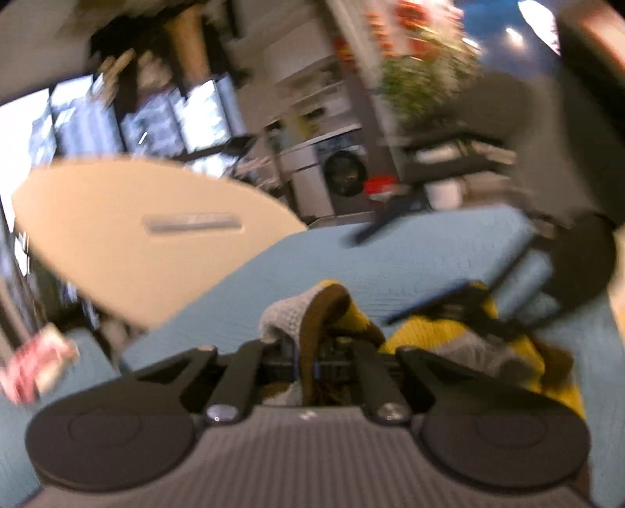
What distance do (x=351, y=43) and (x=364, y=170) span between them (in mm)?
1238

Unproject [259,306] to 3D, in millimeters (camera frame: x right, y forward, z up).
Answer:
(-104, 607, -91)

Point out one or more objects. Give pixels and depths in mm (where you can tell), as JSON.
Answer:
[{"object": "light blue quilted cover", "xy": [390, 258], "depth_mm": 599}, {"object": "washing machine", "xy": [343, 172], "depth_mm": 2782}, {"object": "beige oval board", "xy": [137, 235]}, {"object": "red bucket", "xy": [380, 184], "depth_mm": 2391}, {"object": "knitted sweater", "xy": [429, 332]}]

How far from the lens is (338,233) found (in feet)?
2.95

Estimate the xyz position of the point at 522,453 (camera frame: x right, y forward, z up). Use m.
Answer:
(0.045, 0.039, -0.040)

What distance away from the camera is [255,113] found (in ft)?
10.41

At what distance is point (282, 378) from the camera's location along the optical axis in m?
0.09

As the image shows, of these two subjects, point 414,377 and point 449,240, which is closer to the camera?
point 414,377

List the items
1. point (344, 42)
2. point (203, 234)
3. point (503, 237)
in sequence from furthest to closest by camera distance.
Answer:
point (344, 42) > point (203, 234) > point (503, 237)

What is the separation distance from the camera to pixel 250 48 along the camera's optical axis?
2712mm

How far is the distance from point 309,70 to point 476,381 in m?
3.36

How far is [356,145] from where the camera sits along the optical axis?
102.11 inches

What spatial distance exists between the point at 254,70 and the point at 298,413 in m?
3.80

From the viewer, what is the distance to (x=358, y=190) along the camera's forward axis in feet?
9.12

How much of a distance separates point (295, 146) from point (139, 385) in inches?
126.06

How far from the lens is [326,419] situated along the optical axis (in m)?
0.06

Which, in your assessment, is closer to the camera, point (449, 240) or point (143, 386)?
point (143, 386)

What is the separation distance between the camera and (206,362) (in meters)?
0.08
